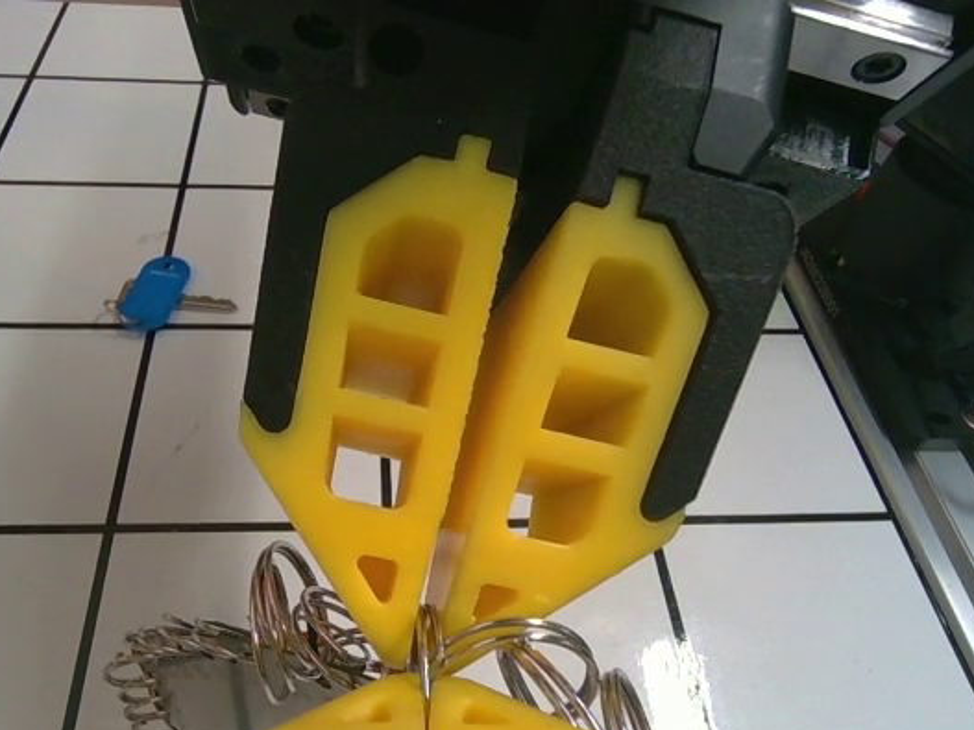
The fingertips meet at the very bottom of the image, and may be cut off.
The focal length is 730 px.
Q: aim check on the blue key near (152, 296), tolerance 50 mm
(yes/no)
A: No.
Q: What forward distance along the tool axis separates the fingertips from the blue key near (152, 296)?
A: 24.7 cm or so.
